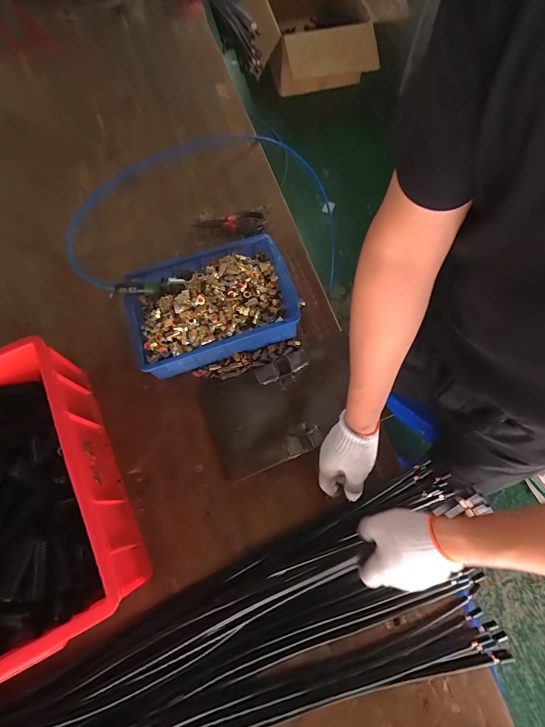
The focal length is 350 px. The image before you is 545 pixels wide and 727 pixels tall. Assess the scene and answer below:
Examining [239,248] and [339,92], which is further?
[339,92]

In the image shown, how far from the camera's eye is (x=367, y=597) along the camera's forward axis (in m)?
0.522

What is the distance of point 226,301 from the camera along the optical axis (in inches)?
24.32

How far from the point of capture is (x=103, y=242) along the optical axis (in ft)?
2.650

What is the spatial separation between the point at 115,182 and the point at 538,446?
908 millimetres

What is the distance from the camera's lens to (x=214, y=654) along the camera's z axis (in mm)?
498

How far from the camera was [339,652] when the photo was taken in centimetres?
51.0

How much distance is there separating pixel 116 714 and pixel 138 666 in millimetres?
58

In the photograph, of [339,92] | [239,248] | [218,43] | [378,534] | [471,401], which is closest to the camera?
[378,534]

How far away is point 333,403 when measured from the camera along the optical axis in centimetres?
62.6

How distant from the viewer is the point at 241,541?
56.8cm

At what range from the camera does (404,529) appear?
42.8 cm

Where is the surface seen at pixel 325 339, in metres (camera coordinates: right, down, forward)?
(0.101, -0.045, 0.670)

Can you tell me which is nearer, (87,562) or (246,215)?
(87,562)

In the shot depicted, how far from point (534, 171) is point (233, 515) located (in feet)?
1.878

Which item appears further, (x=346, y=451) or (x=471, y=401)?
(x=471, y=401)

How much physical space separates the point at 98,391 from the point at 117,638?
40.1cm

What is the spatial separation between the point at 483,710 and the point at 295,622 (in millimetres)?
281

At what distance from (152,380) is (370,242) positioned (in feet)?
1.542

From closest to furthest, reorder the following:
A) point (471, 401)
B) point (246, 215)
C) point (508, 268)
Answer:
point (508, 268) → point (471, 401) → point (246, 215)

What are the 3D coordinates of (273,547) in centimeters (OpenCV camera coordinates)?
(0.1, 28.8, 55.0)

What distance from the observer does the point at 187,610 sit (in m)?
0.509

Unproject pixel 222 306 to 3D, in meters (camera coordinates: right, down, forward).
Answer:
(-0.089, -0.100, 0.621)
